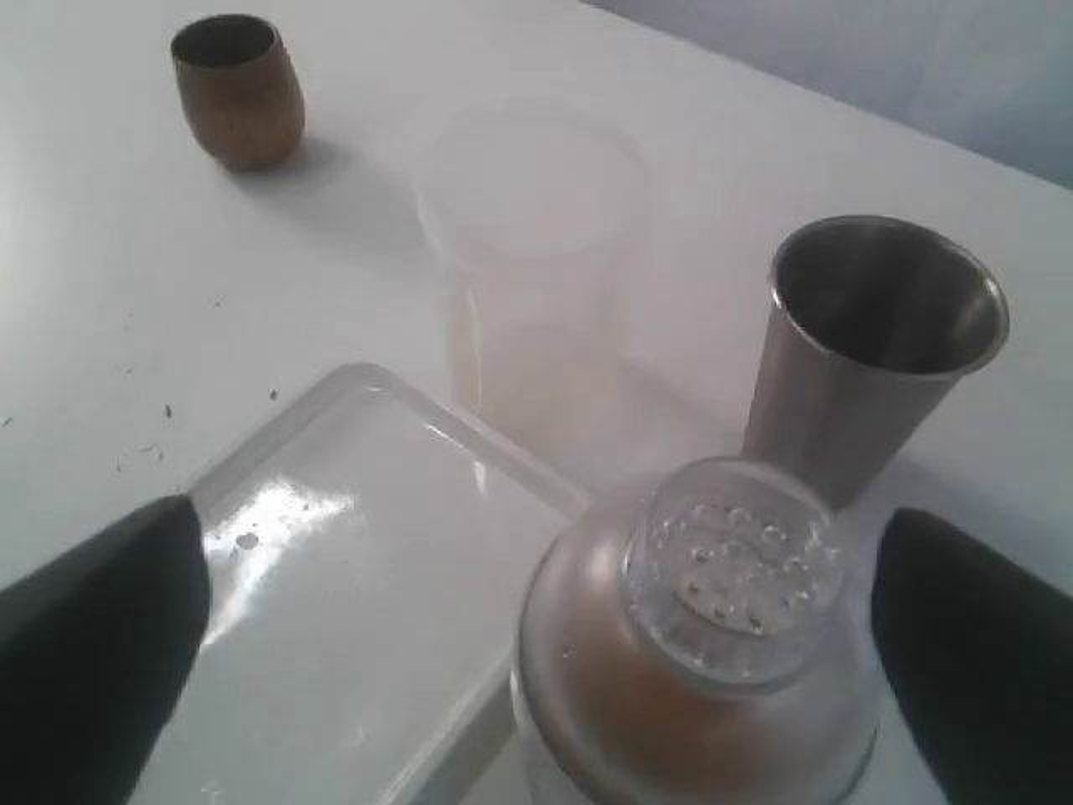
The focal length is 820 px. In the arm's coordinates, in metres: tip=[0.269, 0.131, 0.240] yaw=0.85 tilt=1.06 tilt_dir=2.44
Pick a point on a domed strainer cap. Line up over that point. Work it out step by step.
Domed strainer cap: pixel (738, 572)
Going straight down, the gripper lands at: (544, 768)
Error right in the image ≈ 0.040 m
Error up in the image ≈ 0.027 m
Image right, in the arm's axes = (cos(yaw), sin(yaw)) = (cos(0.85), sin(0.85)) = (0.660, 0.751)
Image up, in the arm's axes = (-sin(yaw), cos(yaw)) = (-0.751, 0.660)
Move = error right × image right + error up × image up = 0.040 × (0.660, 0.751) + 0.027 × (-0.751, 0.660) = (0.006, 0.048) m
Goal = tip + move = (0.269, 0.131) + (0.006, 0.048) = (0.275, 0.179) m
Length of the move = √(0.006² + 0.048²) = 0.048 m
Already lined up (within 0.02 m)? 0.048 ≥ 0.02, so no
